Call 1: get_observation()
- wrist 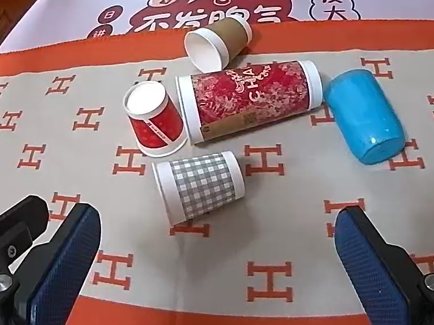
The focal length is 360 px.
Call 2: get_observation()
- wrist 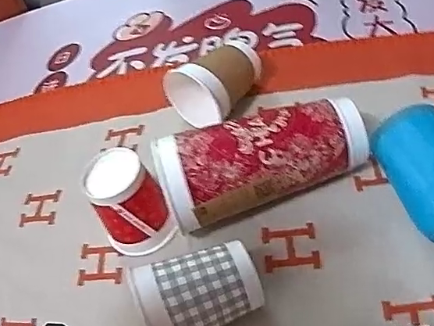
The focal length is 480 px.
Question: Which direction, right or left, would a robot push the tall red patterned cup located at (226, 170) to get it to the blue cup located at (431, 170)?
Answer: Right.

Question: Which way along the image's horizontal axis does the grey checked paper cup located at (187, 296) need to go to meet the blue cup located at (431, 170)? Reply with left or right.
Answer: Right.

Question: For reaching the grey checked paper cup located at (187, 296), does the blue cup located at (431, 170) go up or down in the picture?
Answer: Down.

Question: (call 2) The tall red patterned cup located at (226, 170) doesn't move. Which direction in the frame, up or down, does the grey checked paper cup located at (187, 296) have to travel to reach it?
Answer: Up.

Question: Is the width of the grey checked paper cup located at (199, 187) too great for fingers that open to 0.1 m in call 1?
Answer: Nope.

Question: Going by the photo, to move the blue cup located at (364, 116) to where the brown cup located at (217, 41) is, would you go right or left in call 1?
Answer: Left.

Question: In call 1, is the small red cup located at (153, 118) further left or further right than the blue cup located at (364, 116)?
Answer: Left.

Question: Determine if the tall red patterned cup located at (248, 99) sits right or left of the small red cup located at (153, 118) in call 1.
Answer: Right.

